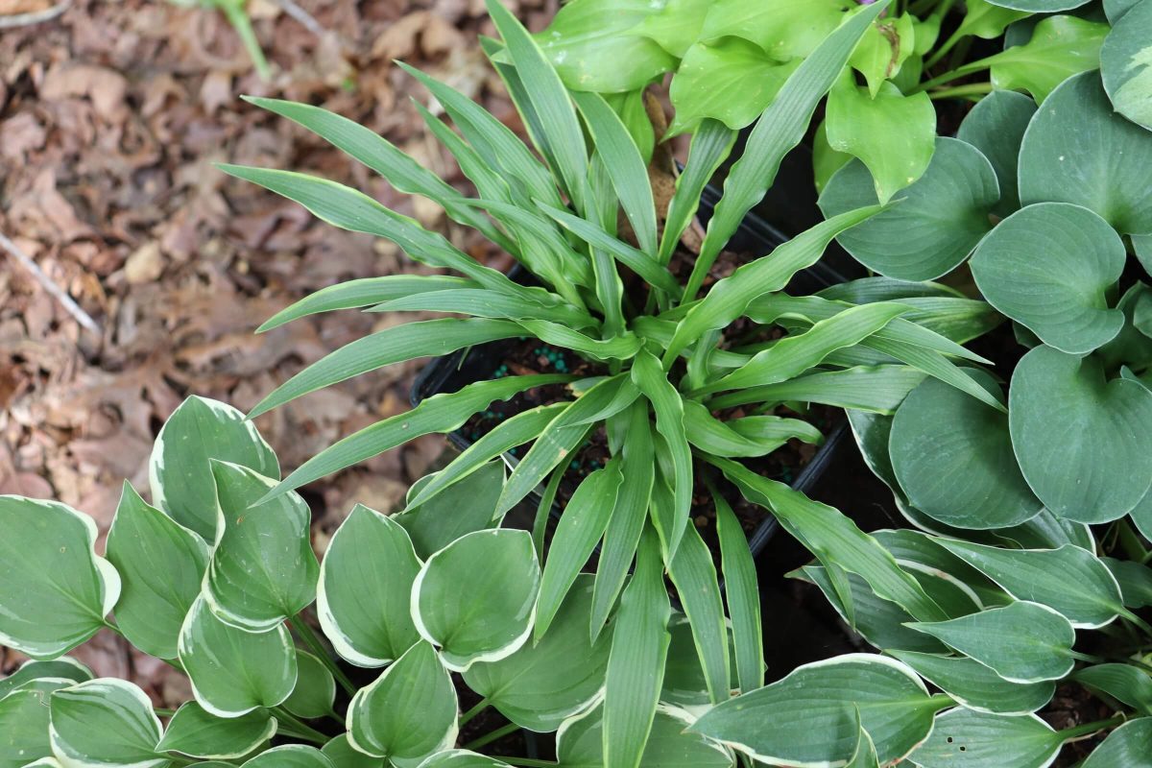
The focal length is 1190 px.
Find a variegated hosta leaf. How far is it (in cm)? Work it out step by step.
Location: (259, 552)
Edges: (248, 468), (266, 630)
Span in pixels = √((266 − 248)² + (630 − 468)²) = 163 px
Actual span ≈ 5.6 cm
Depth = focal length × actual span / span in pixels = 1190 × 5.6 / 163 = 40.9 cm
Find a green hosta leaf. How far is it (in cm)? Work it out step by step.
Location: (920, 214)
Edges: (839, 237), (997, 189)
Span in pixels = √((997 − 839)² + (237 − 189)²) = 165 px
Actual span ≈ 6.1 cm
Depth = focal length × actual span / span in pixels = 1190 × 6.1 / 165 = 44.0 cm
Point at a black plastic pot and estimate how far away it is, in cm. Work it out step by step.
Location: (742, 242)
Edges: (414, 384), (842, 280)
Span in pixels = √((842 − 414)² + (384 − 280)²) = 440 px
Actual span ≈ 18.5 cm
Depth = focal length × actual span / span in pixels = 1190 × 18.5 / 440 = 50.0 cm
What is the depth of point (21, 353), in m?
0.646
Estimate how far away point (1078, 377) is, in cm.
41.9
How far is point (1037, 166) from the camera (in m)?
0.422
